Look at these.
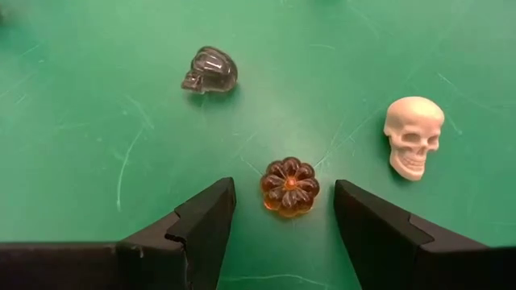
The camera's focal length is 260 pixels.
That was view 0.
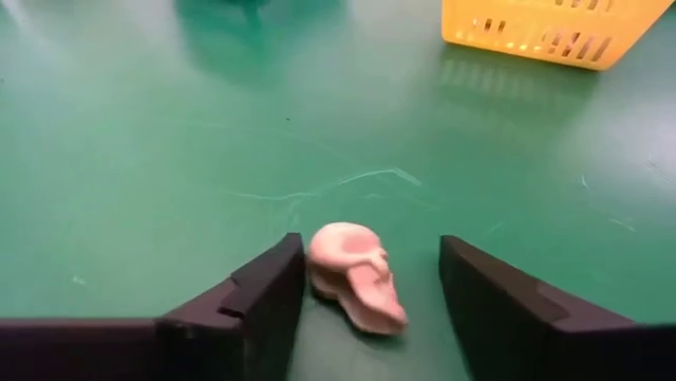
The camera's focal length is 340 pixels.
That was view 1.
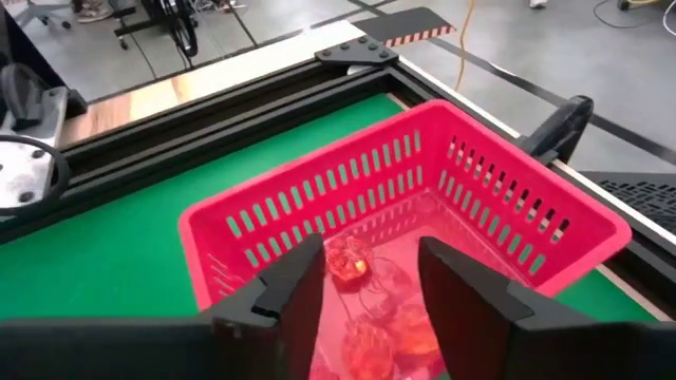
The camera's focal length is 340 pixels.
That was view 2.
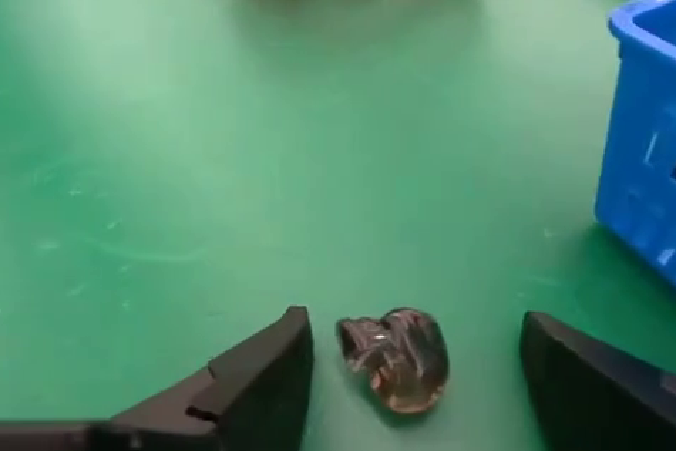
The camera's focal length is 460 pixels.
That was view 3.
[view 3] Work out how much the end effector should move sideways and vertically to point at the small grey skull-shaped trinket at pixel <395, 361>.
left: 0.7 cm / down: 0.0 cm
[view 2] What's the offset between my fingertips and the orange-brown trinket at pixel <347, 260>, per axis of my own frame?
left: 0.8 cm / down: 4.9 cm / forward: 7.2 cm
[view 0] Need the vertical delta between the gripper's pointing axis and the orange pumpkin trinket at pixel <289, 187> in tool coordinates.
up: 0.2 cm
